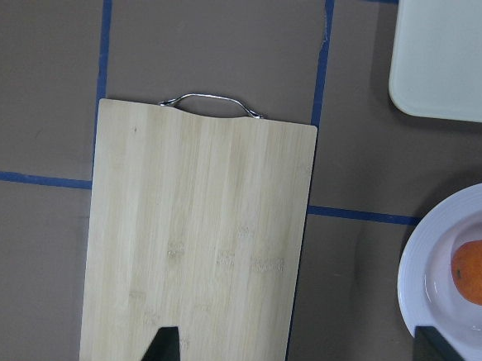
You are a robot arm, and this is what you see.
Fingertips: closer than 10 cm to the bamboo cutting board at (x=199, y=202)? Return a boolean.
False

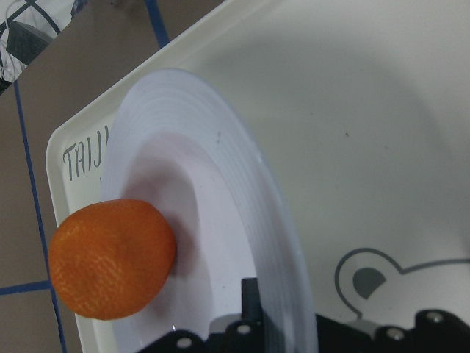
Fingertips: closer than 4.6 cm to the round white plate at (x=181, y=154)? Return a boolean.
False

